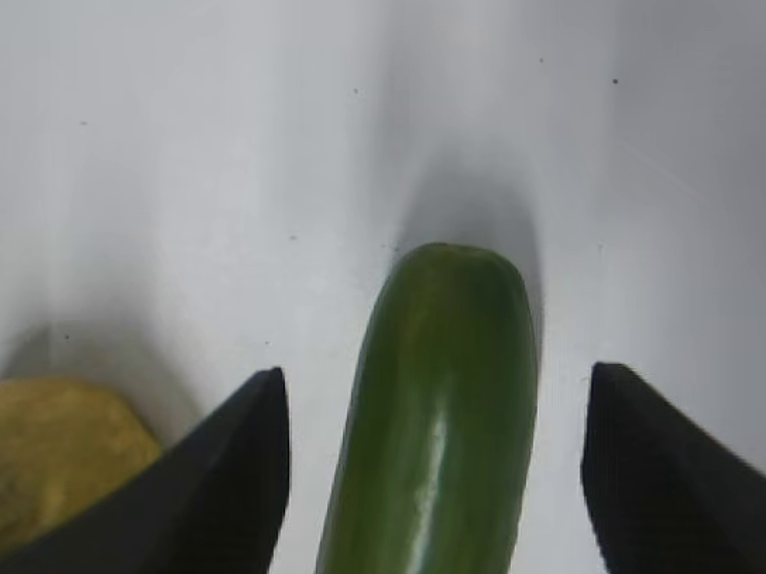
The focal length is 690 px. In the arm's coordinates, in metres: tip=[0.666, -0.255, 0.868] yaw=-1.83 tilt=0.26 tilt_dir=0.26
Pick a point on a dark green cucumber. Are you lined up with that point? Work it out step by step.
Dark green cucumber: at (436, 447)
Spot straight below the gripper: (450, 359)
Offset right in the image ≈ -0.003 m
Offset up in the image ≈ -0.019 m
Image right, in the arm's axes = (cos(yaw), sin(yaw)) = (cos(-1.83), sin(-1.83)) = (-0.256, -0.967)
Image up, in the arm's axes = (-sin(yaw), cos(yaw)) = (0.967, -0.256)
Move = offset right × image right + offset up × image up = -0.003 × (-0.256, -0.967) + (-0.019) × (0.967, -0.256) = (-0.018, 0.008) m
Target = tip + move = (0.666, -0.255) + (-0.018, 0.008) = (0.648, -0.247) m
Length of the move = √((-0.018)² + 0.008²) = 0.01970 m
Lined up (within 0.02 m)? 0.01970 < 0.02, so yes
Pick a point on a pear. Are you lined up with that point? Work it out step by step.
Pear: at (52, 457)
Spot straight below the gripper: (450, 359)
Offset right in the image ≈ -0.090 m
Offset up in the image ≈ -0.025 m
Image right, in the arm's axes = (cos(yaw), sin(yaw)) = (cos(-1.83), sin(-1.83)) = (-0.256, -0.967)
Image up, in the arm's axes = (-sin(yaw), cos(yaw)) = (0.967, -0.256)
Move = offset right × image right + offset up × image up = -0.090 × (-0.256, -0.967) + (-0.025) × (0.967, -0.256) = (-0.001, 0.093) m
Target = tip + move = (0.666, -0.255) + (-0.001, 0.093) = (0.665, -0.162) m
Length of the move = √((-0.001)² + 0.093²) = 0.093 m
Lined up (within 0.02 m)? 0.093 ≥ 0.02, so no
